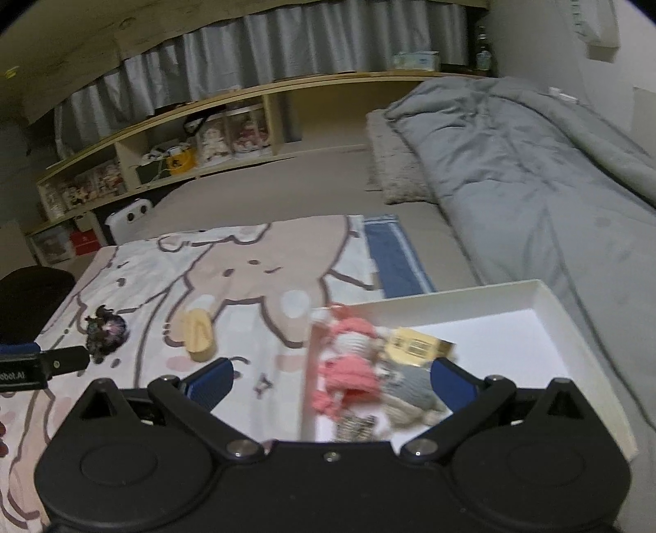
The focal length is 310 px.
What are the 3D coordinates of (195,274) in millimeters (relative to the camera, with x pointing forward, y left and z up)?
(544, 269, 20)

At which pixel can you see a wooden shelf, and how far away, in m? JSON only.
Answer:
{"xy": [260, 92], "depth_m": 0.903}

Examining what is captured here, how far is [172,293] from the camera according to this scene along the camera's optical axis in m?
0.506

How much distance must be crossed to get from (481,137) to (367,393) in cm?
60.7

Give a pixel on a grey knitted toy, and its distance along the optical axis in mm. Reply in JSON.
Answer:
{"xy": [409, 390], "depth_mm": 264}

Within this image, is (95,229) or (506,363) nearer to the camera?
(506,363)

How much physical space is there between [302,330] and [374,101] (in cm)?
115.1

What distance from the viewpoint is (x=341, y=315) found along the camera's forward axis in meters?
0.365

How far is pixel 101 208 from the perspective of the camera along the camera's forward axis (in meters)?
1.152

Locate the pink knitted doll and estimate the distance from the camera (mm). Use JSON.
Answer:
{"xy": [348, 361], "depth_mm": 312}

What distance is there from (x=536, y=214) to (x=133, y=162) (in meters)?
1.475

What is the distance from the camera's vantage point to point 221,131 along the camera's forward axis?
1.083 m

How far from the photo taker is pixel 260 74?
1.102m

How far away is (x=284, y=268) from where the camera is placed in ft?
1.739

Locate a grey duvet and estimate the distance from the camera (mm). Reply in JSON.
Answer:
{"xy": [533, 164], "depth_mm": 485}

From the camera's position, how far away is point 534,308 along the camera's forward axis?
0.363 m

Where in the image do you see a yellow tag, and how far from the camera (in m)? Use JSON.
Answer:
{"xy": [413, 342], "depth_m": 0.336}

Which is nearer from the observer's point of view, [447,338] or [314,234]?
[447,338]

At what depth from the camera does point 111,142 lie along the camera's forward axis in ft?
3.076

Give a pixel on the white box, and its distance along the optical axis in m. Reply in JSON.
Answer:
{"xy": [549, 303], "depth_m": 0.327}

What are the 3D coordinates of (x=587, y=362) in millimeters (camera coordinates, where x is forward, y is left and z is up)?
(245, -279, -85)

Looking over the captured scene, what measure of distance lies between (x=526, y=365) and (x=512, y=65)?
128.4 cm

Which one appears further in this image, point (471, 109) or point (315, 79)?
point (315, 79)
